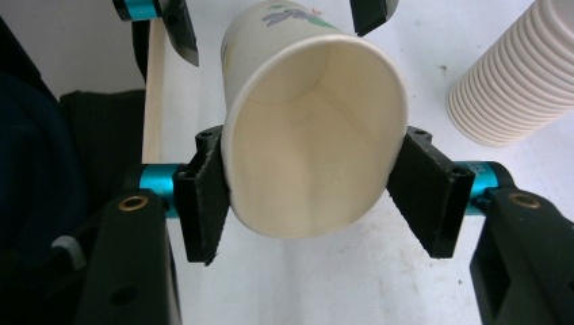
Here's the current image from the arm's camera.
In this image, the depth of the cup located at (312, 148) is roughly 5.0 inches.
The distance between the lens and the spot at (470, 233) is 8.4 inches.
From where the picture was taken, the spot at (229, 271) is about 7.4 inches away.
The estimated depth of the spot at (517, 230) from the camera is 2.4 inches.
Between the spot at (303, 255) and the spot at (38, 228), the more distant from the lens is the spot at (38, 228).
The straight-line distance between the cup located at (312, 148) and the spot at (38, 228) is 10.6 inches.
